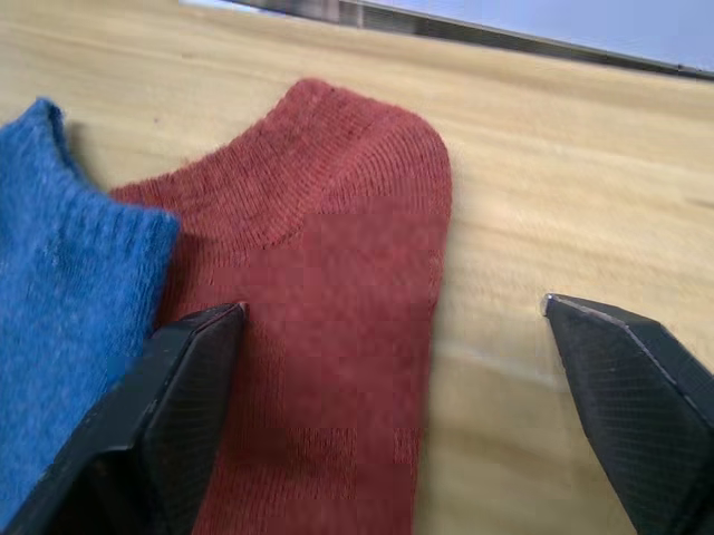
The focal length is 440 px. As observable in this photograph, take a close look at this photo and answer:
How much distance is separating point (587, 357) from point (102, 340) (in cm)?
10.5

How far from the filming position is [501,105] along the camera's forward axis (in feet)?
0.434

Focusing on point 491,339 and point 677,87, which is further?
point 677,87

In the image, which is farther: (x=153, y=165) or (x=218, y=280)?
(x=153, y=165)

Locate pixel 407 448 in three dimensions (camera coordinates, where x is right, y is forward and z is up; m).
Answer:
(0.010, 0.089, -0.038)

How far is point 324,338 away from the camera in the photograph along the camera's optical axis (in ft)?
0.315

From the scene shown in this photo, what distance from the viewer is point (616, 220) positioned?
0.376ft

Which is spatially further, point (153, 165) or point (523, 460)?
point (153, 165)

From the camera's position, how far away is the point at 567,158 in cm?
12.3

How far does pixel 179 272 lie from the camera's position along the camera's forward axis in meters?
0.112

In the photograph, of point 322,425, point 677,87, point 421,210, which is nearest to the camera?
point 322,425

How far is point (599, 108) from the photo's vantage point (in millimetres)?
130

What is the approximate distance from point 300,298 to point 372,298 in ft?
0.054

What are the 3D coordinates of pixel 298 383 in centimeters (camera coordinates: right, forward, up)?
(-1.3, 9.4, -2.6)

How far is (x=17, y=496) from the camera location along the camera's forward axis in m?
0.089

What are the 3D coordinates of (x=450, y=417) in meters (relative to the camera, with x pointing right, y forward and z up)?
(0.021, 0.097, -0.034)

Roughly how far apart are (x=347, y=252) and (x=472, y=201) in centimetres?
3.9

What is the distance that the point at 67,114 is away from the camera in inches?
5.60

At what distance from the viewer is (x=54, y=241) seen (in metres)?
0.108

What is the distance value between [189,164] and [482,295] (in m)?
0.091

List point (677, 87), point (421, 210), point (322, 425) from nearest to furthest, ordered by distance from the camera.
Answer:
point (322, 425)
point (421, 210)
point (677, 87)

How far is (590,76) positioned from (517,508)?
126mm

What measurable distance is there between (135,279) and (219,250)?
2.1 centimetres
